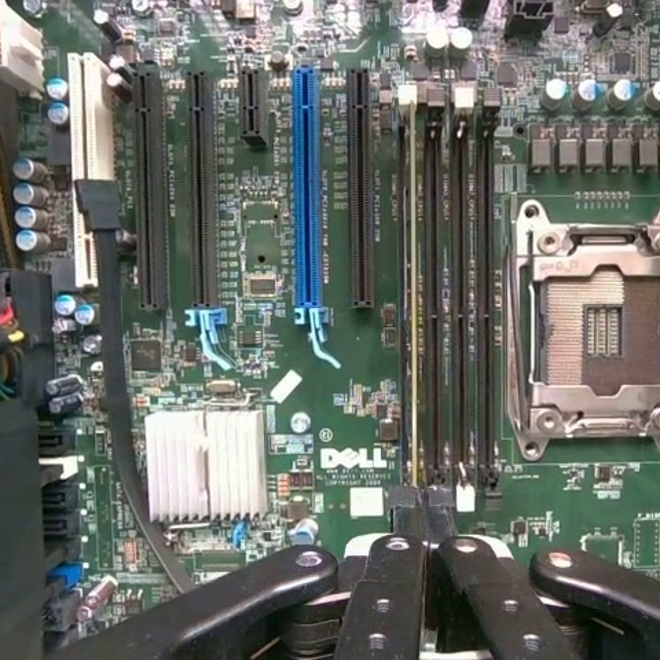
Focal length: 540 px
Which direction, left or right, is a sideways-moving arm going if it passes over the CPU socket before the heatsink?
left

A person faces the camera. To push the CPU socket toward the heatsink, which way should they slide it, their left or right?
right

